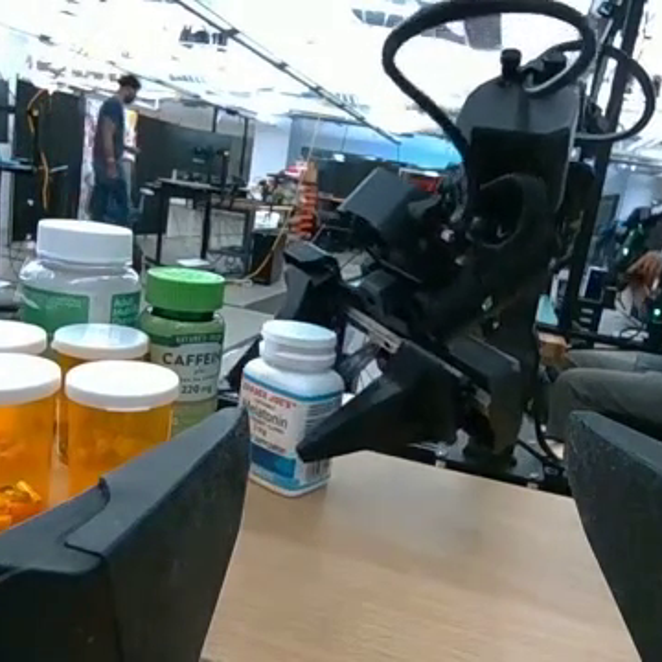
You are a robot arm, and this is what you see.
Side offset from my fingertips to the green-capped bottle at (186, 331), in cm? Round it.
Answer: left: 11
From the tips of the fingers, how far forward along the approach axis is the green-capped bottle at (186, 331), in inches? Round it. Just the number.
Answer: 8
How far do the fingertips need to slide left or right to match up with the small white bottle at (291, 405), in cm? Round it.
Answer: left: 5
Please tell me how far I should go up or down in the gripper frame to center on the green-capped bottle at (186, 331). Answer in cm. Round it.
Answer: down: 6
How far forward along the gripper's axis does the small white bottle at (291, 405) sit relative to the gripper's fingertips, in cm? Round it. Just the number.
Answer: 17
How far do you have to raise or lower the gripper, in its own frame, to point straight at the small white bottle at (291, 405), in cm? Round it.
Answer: down: 8
